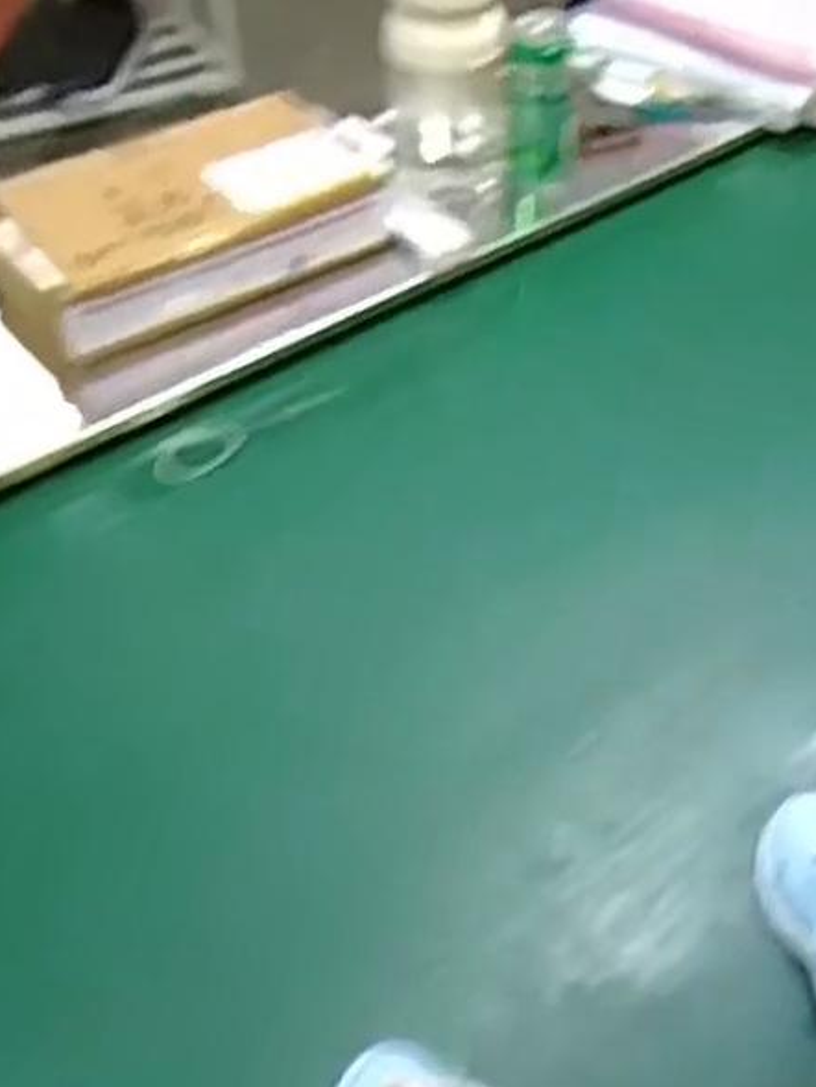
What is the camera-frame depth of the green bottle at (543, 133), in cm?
126.1
